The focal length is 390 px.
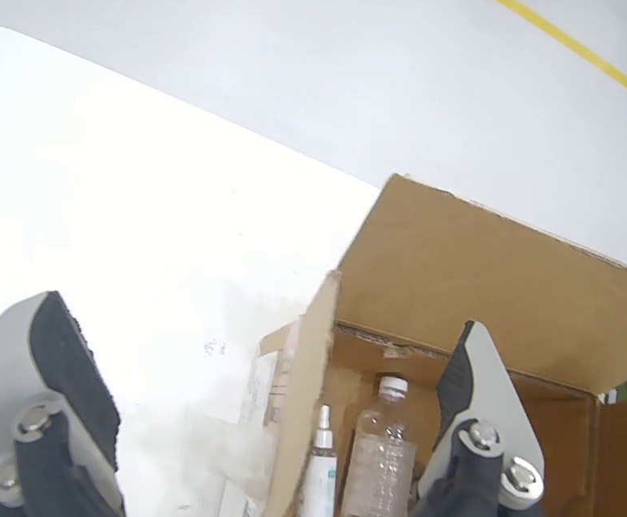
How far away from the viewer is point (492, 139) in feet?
5.36

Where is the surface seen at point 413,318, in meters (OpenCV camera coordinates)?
(0.076, 0.046, 0.299)

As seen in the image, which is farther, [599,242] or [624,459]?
[599,242]

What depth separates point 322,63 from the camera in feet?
4.64

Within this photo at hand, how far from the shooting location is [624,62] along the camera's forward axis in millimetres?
2256

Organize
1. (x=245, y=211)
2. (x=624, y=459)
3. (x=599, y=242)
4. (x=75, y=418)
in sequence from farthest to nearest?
(x=599, y=242) > (x=245, y=211) > (x=624, y=459) > (x=75, y=418)

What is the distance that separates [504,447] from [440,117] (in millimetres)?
1638

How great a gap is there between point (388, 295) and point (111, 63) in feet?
3.96

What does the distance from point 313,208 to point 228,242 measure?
12.3 centimetres

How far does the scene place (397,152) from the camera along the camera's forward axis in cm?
142.4

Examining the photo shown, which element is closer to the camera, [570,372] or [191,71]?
[570,372]

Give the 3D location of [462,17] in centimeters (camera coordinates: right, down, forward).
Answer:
(62.9, -102.5, 179.5)

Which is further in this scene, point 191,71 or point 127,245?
point 191,71

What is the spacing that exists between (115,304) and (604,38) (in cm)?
284.5

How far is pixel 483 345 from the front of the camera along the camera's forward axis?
0.11 m

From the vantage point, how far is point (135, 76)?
1.12m

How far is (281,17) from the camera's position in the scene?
4.603ft

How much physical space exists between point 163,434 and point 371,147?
3.980 feet

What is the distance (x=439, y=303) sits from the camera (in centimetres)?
28.9

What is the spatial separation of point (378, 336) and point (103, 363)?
0.903 ft

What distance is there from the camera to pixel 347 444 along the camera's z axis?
428 mm

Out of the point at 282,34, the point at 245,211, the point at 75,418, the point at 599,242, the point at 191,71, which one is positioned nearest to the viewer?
the point at 75,418

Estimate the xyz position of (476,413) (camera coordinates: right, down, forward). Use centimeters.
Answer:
(3.7, 3.5, 8.6)
